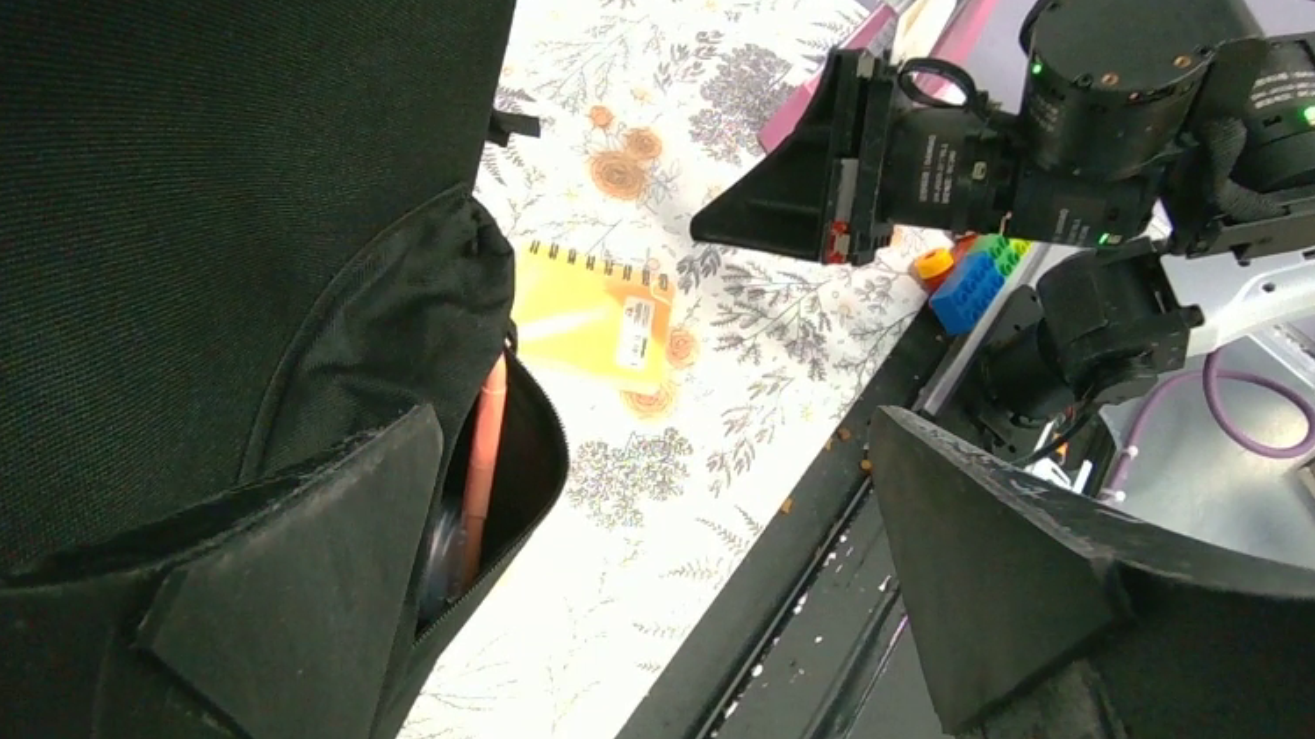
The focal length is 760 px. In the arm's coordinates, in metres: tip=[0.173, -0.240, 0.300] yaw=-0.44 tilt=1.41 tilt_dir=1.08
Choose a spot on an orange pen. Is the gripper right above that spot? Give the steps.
Orange pen: at (494, 415)
Going straight down, the gripper lands at: (484, 637)
Gap right in the picture ≈ -0.018 m
Gap up in the picture ≈ 0.070 m
Picture right, in the arm's axes = (cos(yaw), sin(yaw)) = (cos(-0.44), sin(-0.44)) = (0.905, -0.426)
Picture up, in the arm's axes = (-sin(yaw), cos(yaw)) = (0.426, 0.905)
Move = gap right × picture right + gap up × picture up = -0.018 × (0.905, -0.426) + 0.070 × (0.426, 0.905) = (0.014, 0.071) m
Goal = tip + move = (0.173, -0.240) + (0.014, 0.071) = (0.187, -0.169) m
Length of the move = √(0.014² + 0.071²) = 0.072 m
Lined up (within 0.02 m)? 0.072 ≥ 0.02, so no
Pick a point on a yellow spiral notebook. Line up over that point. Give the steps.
Yellow spiral notebook: at (592, 311)
Going straight down, the gripper lands at: (484, 637)
Gap right in the picture ≈ 0.046 m
Gap up in the picture ≈ 0.202 m
Picture right, in the arm's axes = (cos(yaw), sin(yaw)) = (cos(-0.44), sin(-0.44)) = (0.905, -0.426)
Picture up, in the arm's axes = (-sin(yaw), cos(yaw)) = (0.426, 0.905)
Move = gap right × picture right + gap up × picture up = 0.046 × (0.905, -0.426) + 0.202 × (0.426, 0.905) = (0.128, 0.163) m
Goal = tip + move = (0.173, -0.240) + (0.128, 0.163) = (0.301, -0.077) m
Length of the move = √(0.128² + 0.163²) = 0.207 m
Already lined up (within 0.02 m)? 0.207 ≥ 0.02, so no
